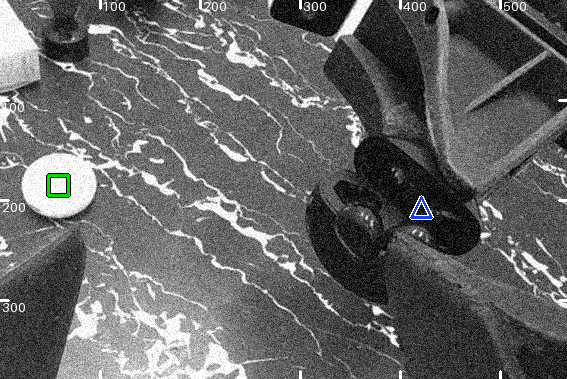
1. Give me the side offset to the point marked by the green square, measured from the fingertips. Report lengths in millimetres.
It comes to 122 millimetres left.
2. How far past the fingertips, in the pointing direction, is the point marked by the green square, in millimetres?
About 140 millimetres.
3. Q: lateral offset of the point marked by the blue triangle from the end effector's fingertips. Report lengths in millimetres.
Roughly 60 millimetres right.
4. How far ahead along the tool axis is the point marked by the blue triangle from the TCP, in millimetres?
16 millimetres more.
